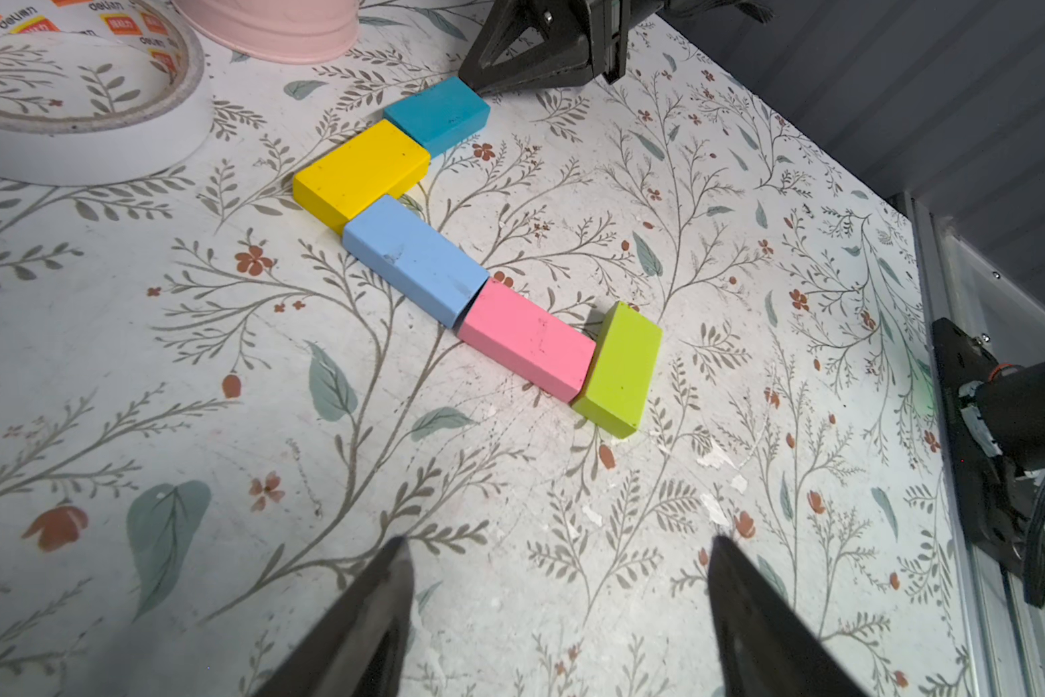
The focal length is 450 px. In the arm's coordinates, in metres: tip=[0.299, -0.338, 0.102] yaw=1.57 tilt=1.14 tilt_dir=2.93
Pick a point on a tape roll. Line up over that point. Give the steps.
Tape roll: at (61, 72)
Spot straight below the gripper: (462, 596)
Error right in the image ≈ -0.194 m
Error up in the image ≈ 0.172 m
Image right, in the arm's axes = (cos(yaw), sin(yaw)) = (cos(1.57), sin(1.57)) = (0.001, 1.000)
Image up, in the arm's axes = (-sin(yaw), cos(yaw)) = (-1.000, 0.001)
Move = error right × image right + error up × image up = -0.194 × (0.001, 1.000) + 0.172 × (-1.000, 0.001) = (-0.172, -0.194) m
New position = tip + move = (0.299, -0.338) + (-0.172, -0.194) = (0.127, -0.532) m
Length of the move = √((-0.172)² + (-0.194)²) = 0.259 m
Lined up to begin with (within 0.02 m)? 0.259 ≥ 0.02, so no
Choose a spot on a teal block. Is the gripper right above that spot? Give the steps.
Teal block: at (436, 116)
Spot straight below the gripper: (462, 596)
Error right in the image ≈ -0.046 m
Error up in the image ≈ 0.212 m
Image right, in the arm's axes = (cos(yaw), sin(yaw)) = (cos(1.57), sin(1.57)) = (0.001, 1.000)
Image up, in the arm's axes = (-sin(yaw), cos(yaw)) = (-1.000, 0.001)
Move = error right × image right + error up × image up = -0.046 × (0.001, 1.000) + 0.212 × (-1.000, 0.001) = (-0.212, -0.046) m
New position = tip + move = (0.299, -0.338) + (-0.212, -0.046) = (0.087, -0.384) m
Length of the move = √((-0.212)² + (-0.046)²) = 0.217 m
Lined up (within 0.02 m)? 0.217 ≥ 0.02, so no
